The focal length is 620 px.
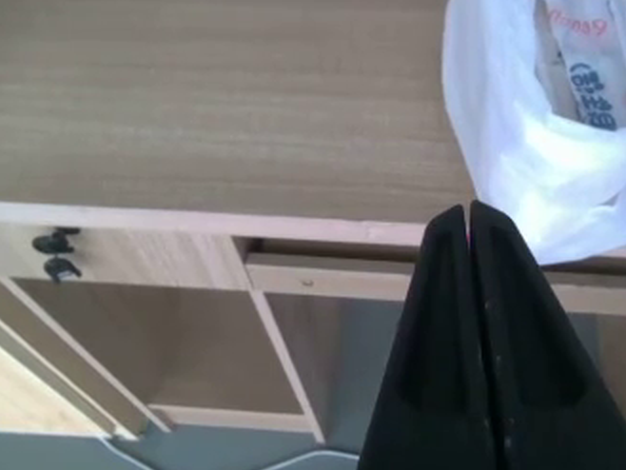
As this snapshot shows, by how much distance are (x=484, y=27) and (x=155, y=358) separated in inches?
31.10

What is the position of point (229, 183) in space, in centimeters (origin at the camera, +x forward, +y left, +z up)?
(50.3, 6.4, 4.0)

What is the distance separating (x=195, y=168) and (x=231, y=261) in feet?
0.307

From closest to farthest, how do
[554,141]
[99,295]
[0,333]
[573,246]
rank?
1. [554,141]
2. [573,246]
3. [0,333]
4. [99,295]

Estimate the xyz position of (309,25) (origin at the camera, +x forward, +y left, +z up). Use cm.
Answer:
(61.5, 0.2, 20.2)

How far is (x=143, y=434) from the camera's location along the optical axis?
1.119 metres

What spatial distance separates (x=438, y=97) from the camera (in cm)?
53.8

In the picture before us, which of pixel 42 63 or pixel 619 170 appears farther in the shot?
pixel 42 63

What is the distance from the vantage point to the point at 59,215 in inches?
20.39

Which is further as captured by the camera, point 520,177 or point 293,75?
point 293,75

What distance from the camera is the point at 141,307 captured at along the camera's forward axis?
38.47 inches

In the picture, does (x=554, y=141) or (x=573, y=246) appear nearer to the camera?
(x=554, y=141)

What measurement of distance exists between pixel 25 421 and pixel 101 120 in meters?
0.623

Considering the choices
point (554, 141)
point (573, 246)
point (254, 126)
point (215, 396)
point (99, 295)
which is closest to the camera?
point (554, 141)

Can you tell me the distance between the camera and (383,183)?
0.487 m

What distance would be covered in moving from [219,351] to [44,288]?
14.49 inches

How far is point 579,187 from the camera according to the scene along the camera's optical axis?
36.8 cm

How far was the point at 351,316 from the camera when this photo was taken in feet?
3.932

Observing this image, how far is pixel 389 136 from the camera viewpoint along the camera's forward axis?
1.696 ft

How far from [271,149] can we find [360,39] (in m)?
0.159

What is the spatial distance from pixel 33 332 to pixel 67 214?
337mm

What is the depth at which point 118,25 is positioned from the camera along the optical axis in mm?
638

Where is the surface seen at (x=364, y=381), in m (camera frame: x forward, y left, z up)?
(1.119, -0.094, -0.265)
